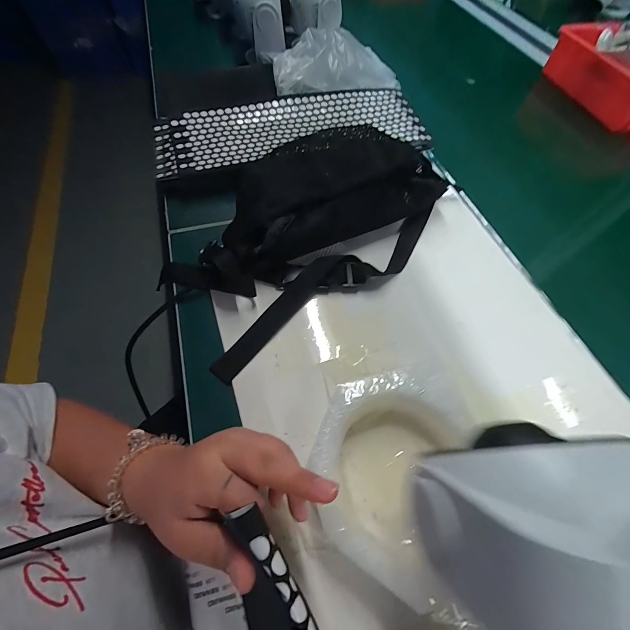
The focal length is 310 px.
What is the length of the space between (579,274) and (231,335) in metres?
0.934

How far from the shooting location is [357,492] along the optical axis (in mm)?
246

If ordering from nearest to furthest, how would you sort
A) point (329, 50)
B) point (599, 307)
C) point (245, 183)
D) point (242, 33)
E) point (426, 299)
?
point (426, 299) → point (245, 183) → point (329, 50) → point (242, 33) → point (599, 307)

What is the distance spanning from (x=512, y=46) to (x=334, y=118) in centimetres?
151.1

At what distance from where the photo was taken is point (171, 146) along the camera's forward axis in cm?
41.8

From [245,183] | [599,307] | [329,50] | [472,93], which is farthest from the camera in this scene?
[472,93]

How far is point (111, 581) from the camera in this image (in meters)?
0.202

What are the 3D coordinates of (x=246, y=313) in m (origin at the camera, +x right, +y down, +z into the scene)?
(-0.071, -0.002, 0.319)

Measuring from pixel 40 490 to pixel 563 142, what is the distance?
40.10 inches

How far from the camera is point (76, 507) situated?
0.221 meters

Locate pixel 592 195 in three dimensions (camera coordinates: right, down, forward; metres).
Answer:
(0.624, -0.268, 0.694)

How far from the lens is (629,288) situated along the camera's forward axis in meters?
0.760

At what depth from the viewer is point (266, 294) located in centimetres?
32.8

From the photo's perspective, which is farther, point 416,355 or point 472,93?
point 472,93

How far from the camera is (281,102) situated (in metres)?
0.449

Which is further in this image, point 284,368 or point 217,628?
point 284,368

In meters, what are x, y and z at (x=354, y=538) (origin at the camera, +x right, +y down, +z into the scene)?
(0.025, 0.145, 0.201)

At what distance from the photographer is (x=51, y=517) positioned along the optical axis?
20.7cm

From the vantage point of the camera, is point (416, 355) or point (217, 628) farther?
point (416, 355)

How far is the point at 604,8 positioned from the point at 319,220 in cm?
116.8

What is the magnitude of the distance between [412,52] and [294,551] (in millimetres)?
1870

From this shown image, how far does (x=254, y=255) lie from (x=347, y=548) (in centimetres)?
25.6

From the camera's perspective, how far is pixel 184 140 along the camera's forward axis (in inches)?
16.53
